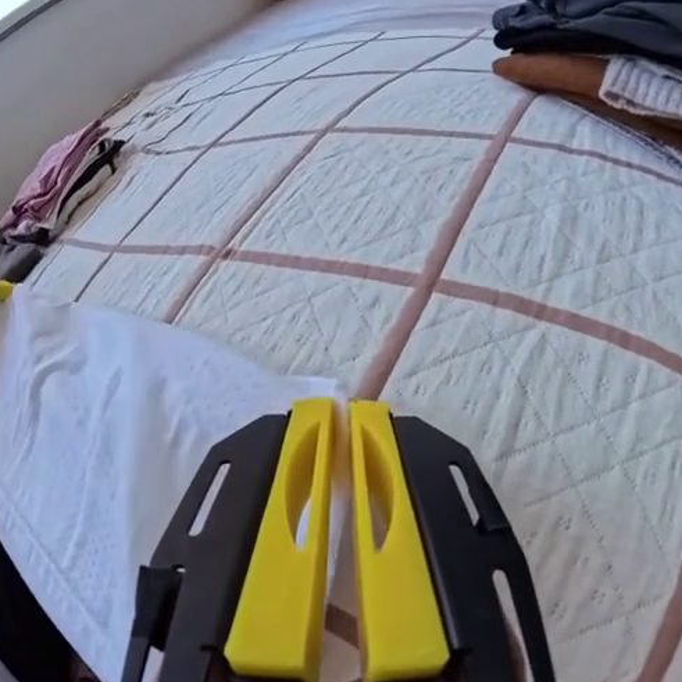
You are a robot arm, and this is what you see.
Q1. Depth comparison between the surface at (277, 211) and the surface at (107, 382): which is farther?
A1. The surface at (277, 211).

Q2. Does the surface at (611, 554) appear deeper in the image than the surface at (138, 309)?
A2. nope

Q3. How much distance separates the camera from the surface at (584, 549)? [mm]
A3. I'd estimate 129 millimetres.

